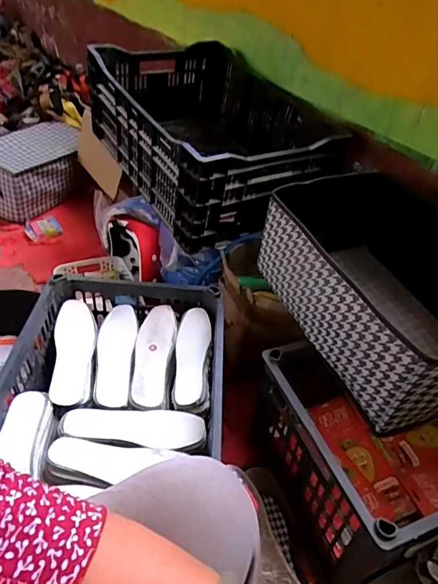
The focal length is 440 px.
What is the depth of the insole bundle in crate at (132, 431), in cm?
70.3
